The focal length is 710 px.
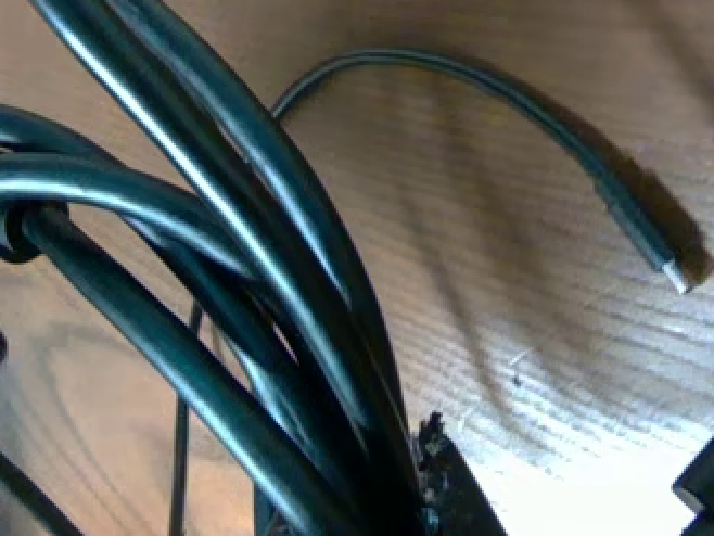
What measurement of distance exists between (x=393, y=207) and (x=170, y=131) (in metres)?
0.14

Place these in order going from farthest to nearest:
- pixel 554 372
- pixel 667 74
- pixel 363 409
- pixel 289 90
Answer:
pixel 289 90
pixel 554 372
pixel 667 74
pixel 363 409

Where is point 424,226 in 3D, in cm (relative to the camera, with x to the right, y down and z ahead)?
(1.9, -1.2, 20.2)

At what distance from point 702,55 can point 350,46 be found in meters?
0.10

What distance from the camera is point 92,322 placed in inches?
13.10

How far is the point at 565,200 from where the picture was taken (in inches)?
6.83

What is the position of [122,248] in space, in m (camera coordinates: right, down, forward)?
(-0.103, -0.009, 0.311)

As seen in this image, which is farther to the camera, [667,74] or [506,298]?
[506,298]

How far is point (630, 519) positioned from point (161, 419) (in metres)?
0.20

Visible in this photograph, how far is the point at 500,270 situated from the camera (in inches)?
7.37

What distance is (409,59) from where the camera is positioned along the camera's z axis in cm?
19.9

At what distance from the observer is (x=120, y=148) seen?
0.31 meters

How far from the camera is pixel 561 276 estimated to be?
0.18m

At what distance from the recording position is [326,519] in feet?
0.25

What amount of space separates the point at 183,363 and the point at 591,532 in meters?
0.13

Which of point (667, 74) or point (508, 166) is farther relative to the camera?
point (508, 166)

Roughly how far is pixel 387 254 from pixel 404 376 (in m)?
0.04

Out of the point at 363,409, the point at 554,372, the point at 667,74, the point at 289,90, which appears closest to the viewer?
the point at 363,409

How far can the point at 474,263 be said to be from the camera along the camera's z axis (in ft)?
0.63

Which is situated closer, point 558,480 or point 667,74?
point 667,74

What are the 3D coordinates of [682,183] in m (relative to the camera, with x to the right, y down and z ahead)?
(0.072, -0.019, 0.155)

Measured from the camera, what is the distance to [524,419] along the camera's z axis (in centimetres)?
18.6

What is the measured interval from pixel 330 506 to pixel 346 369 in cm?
1.5
